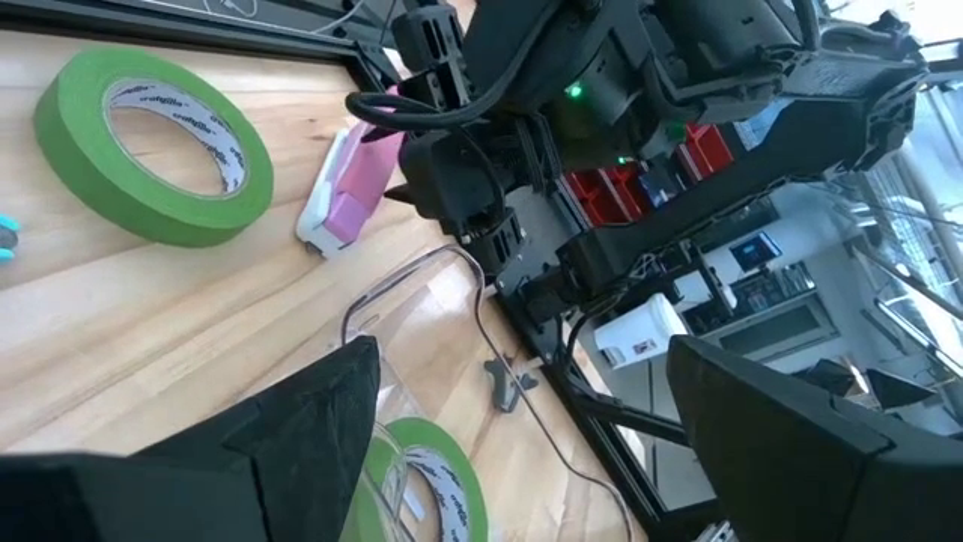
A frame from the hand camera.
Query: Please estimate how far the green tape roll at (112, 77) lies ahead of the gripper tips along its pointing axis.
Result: About 7.5 in along the axis.
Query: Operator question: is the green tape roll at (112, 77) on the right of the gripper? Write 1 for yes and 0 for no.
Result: 0
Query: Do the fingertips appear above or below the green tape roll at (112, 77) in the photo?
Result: In the photo, the fingertips are below the green tape roll at (112, 77).
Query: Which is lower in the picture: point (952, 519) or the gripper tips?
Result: Point (952, 519) is lower in the picture.
